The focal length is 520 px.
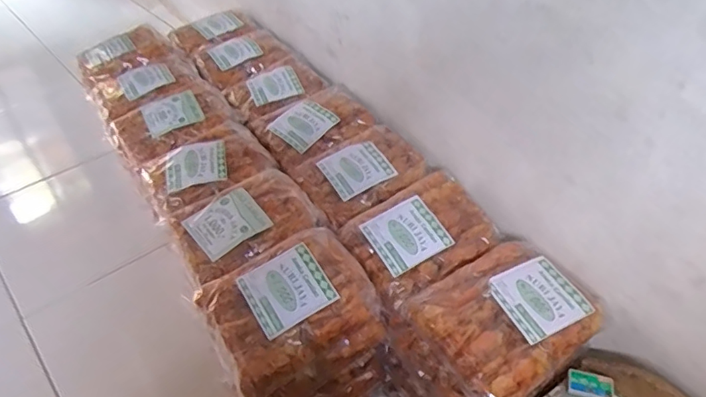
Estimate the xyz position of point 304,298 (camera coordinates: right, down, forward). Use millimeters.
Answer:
(-60, 122, 635)

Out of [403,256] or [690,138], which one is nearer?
[690,138]

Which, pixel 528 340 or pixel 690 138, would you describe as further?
pixel 528 340

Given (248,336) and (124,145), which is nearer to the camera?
(248,336)

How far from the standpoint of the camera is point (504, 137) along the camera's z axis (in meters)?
0.708

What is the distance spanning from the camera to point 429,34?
0.762 metres

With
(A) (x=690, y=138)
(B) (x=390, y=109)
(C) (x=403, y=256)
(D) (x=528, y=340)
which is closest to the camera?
(A) (x=690, y=138)

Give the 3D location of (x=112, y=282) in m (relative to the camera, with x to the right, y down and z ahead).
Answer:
(-0.477, 0.166, 1.030)

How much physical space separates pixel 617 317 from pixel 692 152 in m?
0.238

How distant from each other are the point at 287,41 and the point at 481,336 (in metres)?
0.882

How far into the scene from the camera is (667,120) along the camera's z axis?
1.634ft

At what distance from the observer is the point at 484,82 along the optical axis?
2.263 feet

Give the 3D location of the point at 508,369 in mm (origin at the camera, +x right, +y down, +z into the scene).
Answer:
(175, 193, 585)

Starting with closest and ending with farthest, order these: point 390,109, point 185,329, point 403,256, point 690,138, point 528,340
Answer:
point 690,138, point 528,340, point 403,256, point 390,109, point 185,329

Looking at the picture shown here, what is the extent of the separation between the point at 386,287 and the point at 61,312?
2.258ft

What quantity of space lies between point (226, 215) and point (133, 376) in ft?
1.792

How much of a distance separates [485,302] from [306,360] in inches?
9.01

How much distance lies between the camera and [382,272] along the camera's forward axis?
27.61 inches

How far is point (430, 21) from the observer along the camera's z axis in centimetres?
74.4

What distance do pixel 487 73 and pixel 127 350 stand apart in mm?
889

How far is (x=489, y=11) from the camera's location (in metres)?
0.629

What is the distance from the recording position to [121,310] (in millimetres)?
1046

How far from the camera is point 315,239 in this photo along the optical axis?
2.254 feet
